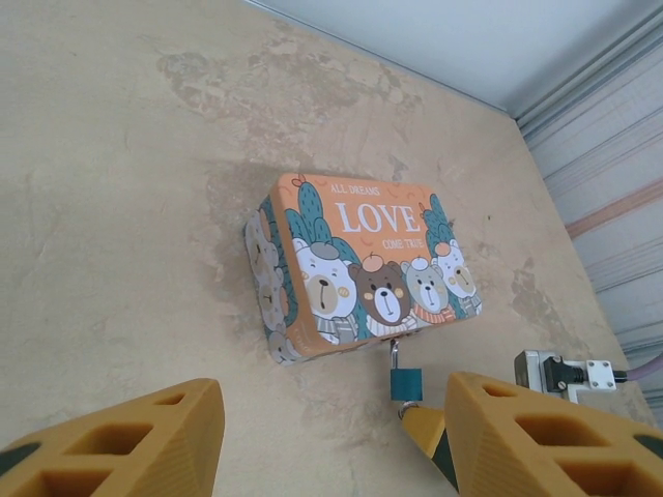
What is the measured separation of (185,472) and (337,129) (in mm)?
439

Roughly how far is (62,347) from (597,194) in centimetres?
81.6

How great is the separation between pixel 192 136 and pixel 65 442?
1.081 feet

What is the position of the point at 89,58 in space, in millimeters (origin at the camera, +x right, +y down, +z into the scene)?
(-201, -158, 337)

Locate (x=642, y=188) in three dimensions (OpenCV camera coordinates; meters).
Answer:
(0.523, -0.094, 0.662)

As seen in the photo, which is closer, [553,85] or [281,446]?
[281,446]

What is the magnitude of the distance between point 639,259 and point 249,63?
67.6 centimetres

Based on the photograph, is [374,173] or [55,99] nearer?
[55,99]

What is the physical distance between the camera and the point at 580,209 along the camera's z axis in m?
0.737

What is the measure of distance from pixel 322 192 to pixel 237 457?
0.632 feet

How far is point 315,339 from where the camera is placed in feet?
0.845

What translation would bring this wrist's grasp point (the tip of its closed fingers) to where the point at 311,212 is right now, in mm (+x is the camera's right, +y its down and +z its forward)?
(-12, -58, 197)

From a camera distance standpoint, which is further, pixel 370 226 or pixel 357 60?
pixel 357 60

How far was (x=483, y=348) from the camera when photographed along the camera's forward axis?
438mm

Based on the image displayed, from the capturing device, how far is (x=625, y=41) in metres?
0.691

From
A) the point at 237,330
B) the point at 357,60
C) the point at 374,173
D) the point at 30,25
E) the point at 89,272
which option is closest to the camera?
the point at 89,272

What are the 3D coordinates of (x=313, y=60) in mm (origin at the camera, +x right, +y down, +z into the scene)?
(-18, -235, 511)

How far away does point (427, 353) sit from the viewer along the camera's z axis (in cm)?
39.1

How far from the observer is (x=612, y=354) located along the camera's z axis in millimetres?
584

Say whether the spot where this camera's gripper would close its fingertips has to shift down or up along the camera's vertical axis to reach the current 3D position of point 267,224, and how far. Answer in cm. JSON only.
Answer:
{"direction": "up", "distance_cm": 5.0}

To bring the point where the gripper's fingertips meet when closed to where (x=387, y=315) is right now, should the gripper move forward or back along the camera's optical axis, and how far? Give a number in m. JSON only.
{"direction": "forward", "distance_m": 0.193}

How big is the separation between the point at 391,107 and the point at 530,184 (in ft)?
1.012

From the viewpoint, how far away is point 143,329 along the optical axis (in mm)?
266

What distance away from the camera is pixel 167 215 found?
12.24 inches

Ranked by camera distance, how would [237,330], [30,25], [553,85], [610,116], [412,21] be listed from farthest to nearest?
[553,85] > [610,116] > [412,21] > [30,25] > [237,330]

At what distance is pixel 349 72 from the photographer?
0.543 meters

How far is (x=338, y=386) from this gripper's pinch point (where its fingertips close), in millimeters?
244
